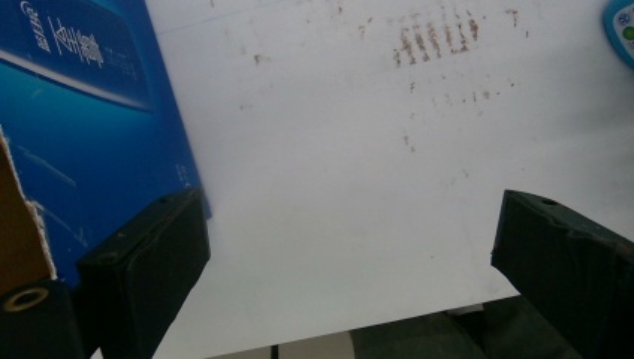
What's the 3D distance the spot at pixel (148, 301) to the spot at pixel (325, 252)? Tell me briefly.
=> Around 23.3 cm.
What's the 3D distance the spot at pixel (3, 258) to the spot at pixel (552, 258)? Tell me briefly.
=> Around 28.6 cm.
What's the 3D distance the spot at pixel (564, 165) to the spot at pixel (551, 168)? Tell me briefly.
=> Around 1.2 cm.
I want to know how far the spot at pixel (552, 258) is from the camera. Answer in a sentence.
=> It's 6.9 cm away.
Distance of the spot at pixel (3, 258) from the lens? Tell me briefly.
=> Around 20.5 cm.
